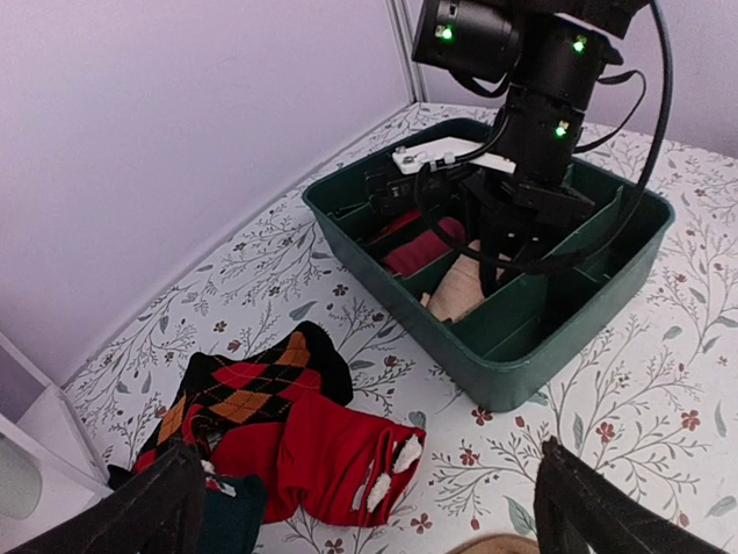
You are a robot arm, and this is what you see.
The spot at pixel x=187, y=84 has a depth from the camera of 0.460 m.
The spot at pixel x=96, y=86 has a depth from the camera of 0.367 m.
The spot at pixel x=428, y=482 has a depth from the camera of 0.251 m.
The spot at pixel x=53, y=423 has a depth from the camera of 0.317 m.
